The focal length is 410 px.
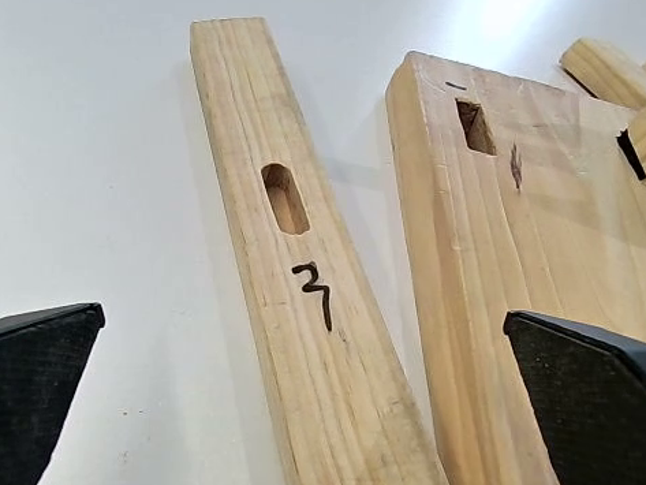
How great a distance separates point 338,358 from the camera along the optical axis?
114mm

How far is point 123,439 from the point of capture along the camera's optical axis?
105 millimetres

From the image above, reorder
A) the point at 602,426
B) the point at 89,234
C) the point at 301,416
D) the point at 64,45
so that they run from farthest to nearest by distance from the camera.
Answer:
the point at 64,45 → the point at 89,234 → the point at 301,416 → the point at 602,426

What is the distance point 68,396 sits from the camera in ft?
0.264

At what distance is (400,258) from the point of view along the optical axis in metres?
0.171

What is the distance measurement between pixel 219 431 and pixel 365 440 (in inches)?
1.65

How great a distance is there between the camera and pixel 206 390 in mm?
119

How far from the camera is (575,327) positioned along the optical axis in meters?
0.077

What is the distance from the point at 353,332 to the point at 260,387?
0.033 meters

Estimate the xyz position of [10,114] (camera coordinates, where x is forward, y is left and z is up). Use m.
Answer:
(0.163, 0.121, 0.049)

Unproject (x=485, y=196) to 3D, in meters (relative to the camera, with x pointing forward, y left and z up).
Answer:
(0.168, -0.064, 0.018)

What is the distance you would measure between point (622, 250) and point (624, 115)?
0.111 meters

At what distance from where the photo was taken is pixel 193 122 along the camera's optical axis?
188 millimetres

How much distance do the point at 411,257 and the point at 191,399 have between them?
100 mm

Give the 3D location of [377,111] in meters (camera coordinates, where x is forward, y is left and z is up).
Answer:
(0.229, -0.029, 0.069)

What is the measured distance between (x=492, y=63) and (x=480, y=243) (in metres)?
0.202

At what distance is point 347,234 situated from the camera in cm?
14.3

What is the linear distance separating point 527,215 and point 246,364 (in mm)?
124

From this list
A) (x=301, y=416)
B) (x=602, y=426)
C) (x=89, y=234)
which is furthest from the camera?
(x=89, y=234)

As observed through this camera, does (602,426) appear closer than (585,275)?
Yes

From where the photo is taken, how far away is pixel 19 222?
0.137m

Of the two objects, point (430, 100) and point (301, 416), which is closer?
point (301, 416)

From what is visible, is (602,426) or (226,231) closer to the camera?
(602,426)
